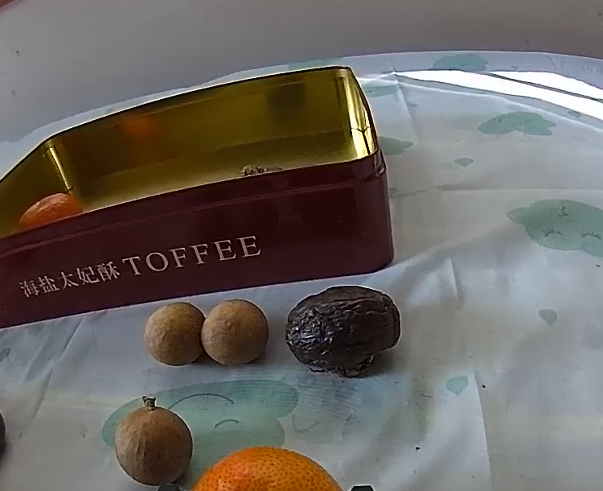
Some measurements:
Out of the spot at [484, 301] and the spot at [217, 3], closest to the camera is the spot at [484, 301].
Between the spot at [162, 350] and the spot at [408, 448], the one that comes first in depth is the spot at [408, 448].
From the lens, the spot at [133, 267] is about 21 centimetres away.
